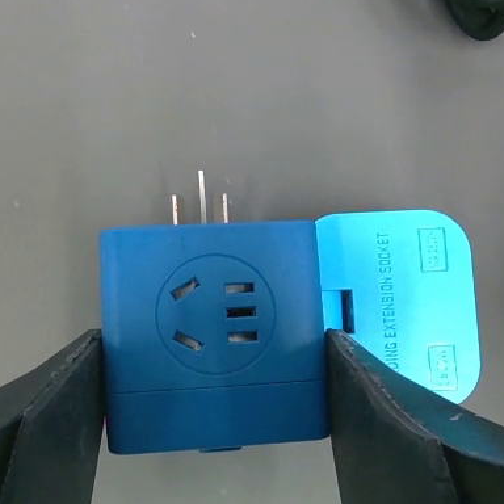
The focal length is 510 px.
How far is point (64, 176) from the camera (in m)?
0.191
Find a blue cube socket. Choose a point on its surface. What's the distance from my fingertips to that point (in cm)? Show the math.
Where the fingertips would meet: at (216, 344), depth ≈ 14.9 cm
Blue cube socket: at (213, 306), depth ≈ 13.0 cm
Forward = object depth - fingertip depth = 13.0 - 14.9 = -1.9 cm
Right of the fingertips ≈ -0.1 cm
Down from the fingertips ≈ -1.2 cm
Distance = √(forward² + right² + down²) = √((-1.9)² + (-0.1)² + (-1.2)²) = 2.2 cm
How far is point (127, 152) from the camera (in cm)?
19.4
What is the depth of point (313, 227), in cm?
13.5
